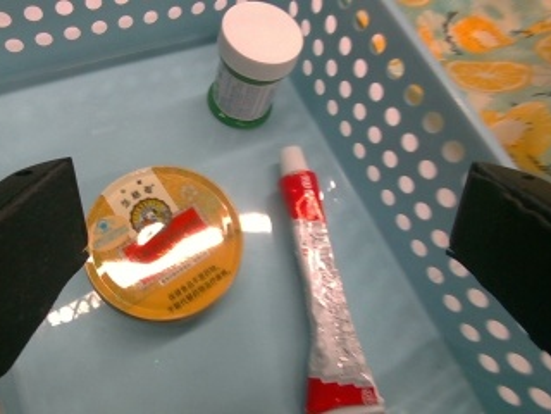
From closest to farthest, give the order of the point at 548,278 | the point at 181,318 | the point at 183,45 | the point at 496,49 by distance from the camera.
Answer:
the point at 548,278 → the point at 181,318 → the point at 183,45 → the point at 496,49

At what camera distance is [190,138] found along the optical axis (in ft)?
0.683

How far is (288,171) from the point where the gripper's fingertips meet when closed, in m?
0.092

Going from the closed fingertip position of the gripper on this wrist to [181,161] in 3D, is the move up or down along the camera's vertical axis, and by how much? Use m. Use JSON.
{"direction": "up", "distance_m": 0.020}

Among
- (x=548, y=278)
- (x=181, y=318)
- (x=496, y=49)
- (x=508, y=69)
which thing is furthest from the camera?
(x=496, y=49)

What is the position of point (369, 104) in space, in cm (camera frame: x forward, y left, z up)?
(19.2, -4.6, 5.1)

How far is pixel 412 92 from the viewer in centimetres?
16.9

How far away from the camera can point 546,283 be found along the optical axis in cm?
6.9

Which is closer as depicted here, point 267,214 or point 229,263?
point 229,263

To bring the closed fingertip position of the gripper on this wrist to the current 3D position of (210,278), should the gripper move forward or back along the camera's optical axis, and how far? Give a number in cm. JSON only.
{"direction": "forward", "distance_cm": 5.1}

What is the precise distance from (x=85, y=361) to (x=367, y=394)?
0.123 meters

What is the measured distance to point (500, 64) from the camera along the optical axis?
26.7 centimetres

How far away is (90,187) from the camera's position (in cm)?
18.3

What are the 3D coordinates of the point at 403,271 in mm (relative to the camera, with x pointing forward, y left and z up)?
(210, -69, -35)

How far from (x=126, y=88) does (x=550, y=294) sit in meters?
0.212

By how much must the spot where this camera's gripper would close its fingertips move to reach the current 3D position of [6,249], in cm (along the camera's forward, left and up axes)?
(-5.0, 3.9, -1.2)

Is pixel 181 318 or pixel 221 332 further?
pixel 221 332

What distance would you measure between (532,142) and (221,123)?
17.6 cm

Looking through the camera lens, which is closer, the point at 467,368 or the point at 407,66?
the point at 407,66

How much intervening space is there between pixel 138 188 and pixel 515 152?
20.8 cm

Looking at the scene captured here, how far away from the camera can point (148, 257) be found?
0.155 metres

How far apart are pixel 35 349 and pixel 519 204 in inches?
7.05

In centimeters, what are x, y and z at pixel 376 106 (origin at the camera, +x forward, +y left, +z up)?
(18.8, -4.9, 4.9)

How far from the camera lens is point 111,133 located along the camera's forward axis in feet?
0.646

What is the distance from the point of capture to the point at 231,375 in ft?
0.554

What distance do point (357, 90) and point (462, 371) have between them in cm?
15.2

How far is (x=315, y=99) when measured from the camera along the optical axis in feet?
0.742
